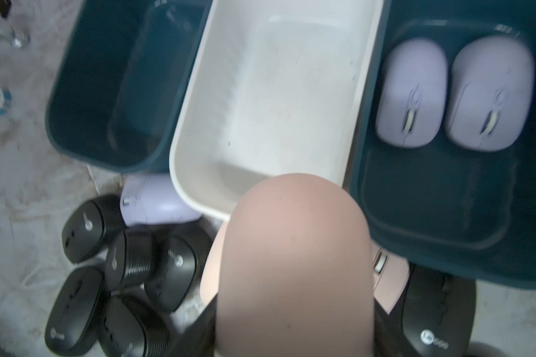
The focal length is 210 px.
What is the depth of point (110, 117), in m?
0.286
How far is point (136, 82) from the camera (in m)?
0.291
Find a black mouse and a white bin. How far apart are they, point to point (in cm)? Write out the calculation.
Black mouse: pixel (71, 335), depth ≈ 23.9 cm
White bin: pixel (274, 95), depth ≈ 25.6 cm
Gap across the image ≈ 34.4 cm
Depth gap = 25.6 - 23.9 = 1.7 cm
Total distance = √(gap across the image² + depth gap²) = √(34.4² + 1.7²) = 34.4 cm
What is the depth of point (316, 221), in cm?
7.2
